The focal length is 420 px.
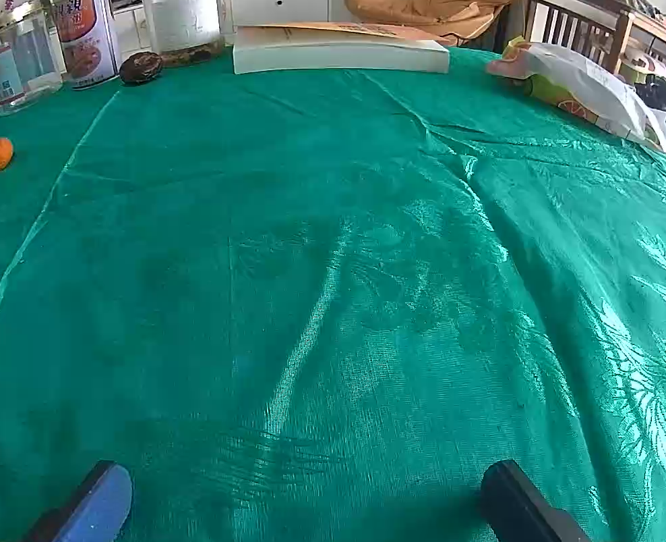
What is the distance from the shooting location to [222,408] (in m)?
0.119

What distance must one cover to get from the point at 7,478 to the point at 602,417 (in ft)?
0.684

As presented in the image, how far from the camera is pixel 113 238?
0.176 meters

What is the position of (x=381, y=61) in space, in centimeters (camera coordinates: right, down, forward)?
(4.9, -20.4, 36.4)

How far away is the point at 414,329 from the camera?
0.473 feet

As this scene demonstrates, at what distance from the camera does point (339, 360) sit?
13.4 cm

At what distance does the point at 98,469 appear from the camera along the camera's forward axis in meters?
0.086

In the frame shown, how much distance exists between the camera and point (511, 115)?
0.309 metres

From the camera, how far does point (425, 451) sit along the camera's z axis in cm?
11.2

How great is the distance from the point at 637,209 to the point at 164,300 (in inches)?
11.40

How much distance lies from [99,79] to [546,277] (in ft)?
1.478

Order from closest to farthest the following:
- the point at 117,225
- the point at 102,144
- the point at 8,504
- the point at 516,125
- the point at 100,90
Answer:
the point at 8,504
the point at 117,225
the point at 102,144
the point at 516,125
the point at 100,90

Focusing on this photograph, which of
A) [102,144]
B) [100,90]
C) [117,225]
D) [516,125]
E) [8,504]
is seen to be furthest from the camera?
[100,90]

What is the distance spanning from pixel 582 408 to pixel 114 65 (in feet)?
1.626

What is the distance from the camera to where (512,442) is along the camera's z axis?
11.4 centimetres

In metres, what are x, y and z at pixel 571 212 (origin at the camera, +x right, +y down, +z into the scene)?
(0.137, -0.039, 0.210)

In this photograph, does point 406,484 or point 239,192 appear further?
point 239,192

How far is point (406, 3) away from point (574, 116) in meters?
1.820

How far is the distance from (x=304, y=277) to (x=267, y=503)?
86 mm

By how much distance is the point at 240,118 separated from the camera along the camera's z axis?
0.885 feet

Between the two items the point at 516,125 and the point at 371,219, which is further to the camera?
the point at 516,125

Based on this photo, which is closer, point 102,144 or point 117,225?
point 117,225

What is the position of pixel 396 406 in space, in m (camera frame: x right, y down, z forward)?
(0.020, 0.041, 0.122)
